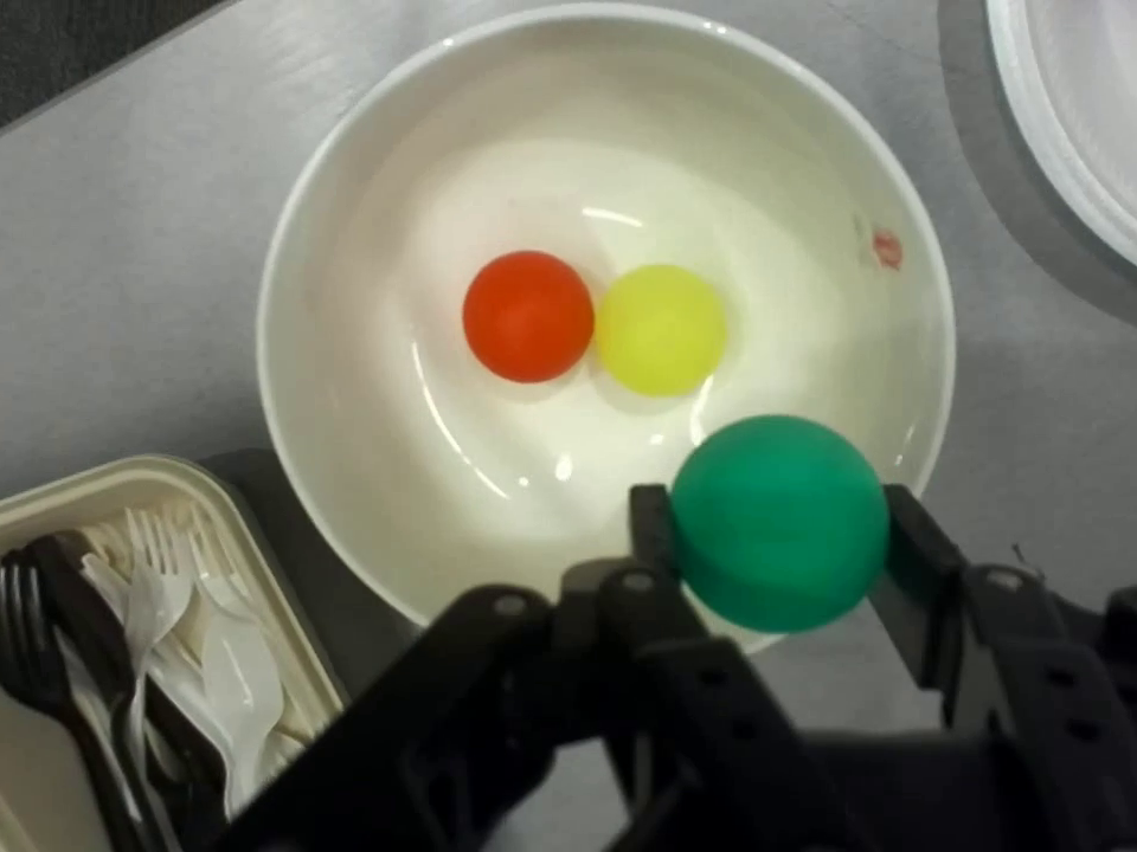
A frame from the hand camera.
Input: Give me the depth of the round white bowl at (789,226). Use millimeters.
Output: approx. 255 mm
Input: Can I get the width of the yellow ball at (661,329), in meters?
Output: approx. 0.039 m
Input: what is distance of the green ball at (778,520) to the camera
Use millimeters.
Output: approx. 151 mm
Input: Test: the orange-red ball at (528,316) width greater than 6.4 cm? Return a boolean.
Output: false
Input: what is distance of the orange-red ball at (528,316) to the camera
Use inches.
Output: approx. 9.9 in
